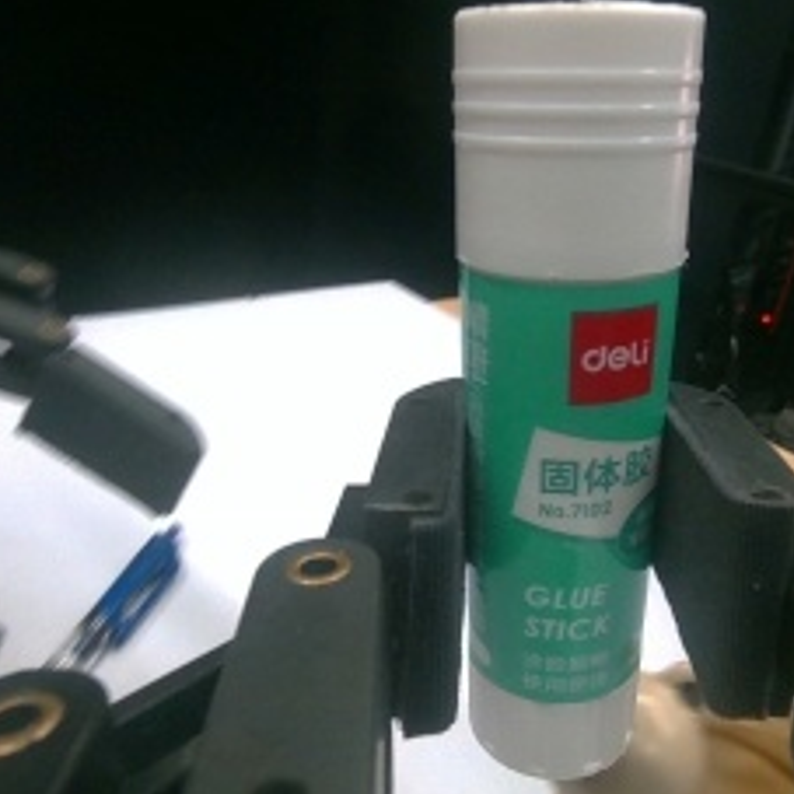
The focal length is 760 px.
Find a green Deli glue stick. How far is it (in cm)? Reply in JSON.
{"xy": [575, 71], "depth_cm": 7.1}
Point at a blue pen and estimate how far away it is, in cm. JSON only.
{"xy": [120, 610], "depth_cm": 24.9}
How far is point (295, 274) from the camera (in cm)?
122.5
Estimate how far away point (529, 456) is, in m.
0.08
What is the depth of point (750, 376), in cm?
205.6
